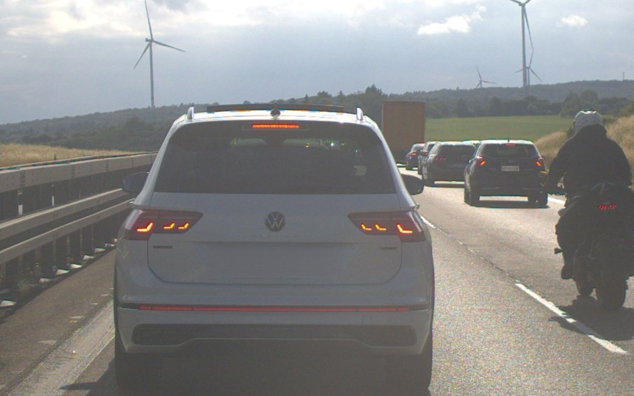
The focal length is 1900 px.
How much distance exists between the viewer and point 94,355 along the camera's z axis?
13.0m

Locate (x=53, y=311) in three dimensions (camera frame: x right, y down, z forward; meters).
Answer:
(-2.29, 0.98, 16.52)

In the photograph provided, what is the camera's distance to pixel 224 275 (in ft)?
33.3

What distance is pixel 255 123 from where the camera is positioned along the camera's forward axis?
1044 centimetres

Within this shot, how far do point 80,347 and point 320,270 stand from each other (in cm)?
372

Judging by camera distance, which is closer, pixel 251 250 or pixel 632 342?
pixel 251 250

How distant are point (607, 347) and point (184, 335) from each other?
14.9ft

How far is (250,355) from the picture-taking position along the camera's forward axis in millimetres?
10150

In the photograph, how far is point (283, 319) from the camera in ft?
32.9

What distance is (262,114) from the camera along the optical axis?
12222mm

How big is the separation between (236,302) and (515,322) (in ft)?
19.0

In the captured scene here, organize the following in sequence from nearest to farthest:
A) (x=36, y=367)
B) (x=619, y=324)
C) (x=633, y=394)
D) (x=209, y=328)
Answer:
(x=209, y=328), (x=633, y=394), (x=36, y=367), (x=619, y=324)

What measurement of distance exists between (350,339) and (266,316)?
0.49 metres

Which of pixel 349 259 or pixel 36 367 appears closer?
pixel 349 259

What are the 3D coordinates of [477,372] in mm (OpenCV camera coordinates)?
(1028, 1112, 12253)

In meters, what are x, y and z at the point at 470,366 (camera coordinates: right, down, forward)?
(1.00, 1.09, 12.41)

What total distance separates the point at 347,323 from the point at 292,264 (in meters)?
0.46

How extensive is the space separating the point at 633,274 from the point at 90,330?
4.46m

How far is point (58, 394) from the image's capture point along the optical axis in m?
11.0

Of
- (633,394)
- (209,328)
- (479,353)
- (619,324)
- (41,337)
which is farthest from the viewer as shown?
(619,324)

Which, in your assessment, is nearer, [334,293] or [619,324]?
[334,293]

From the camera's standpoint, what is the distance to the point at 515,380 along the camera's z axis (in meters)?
11.8

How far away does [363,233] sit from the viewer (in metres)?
10.1
